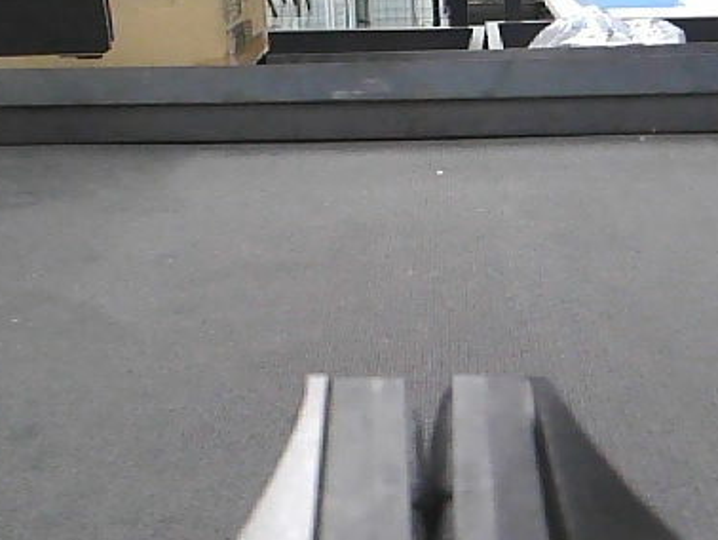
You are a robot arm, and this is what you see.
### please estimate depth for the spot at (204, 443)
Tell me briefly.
It's roughly 43.3 cm from the lens.

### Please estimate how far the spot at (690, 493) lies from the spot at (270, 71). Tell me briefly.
approx 63.9 cm

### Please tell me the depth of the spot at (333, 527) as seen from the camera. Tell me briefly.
It's roughly 9.1 cm from the lens.

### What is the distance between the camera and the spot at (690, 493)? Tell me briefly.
Roughly 37.4 cm.

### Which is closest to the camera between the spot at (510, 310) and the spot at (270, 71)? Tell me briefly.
The spot at (510, 310) is in front.

